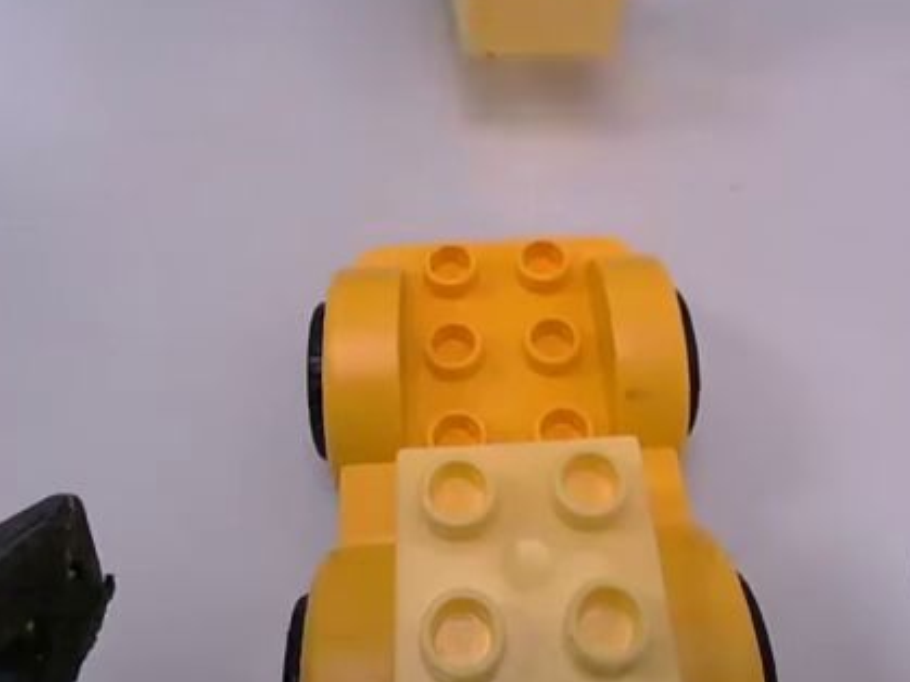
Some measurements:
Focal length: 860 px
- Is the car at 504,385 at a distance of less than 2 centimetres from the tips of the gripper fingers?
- No.
